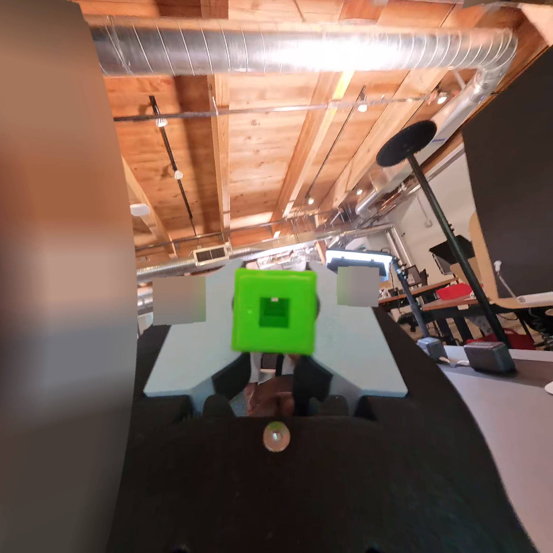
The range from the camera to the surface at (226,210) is 4.09 m.
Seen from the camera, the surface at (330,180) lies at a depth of 4.88 m.
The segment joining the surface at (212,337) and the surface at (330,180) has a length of 5.35 m.
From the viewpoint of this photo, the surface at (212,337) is 0.08 m away.
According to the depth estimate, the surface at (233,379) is 0.07 m from the camera.
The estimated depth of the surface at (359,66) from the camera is 1.81 m.
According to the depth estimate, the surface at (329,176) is 4.72 m from the camera.
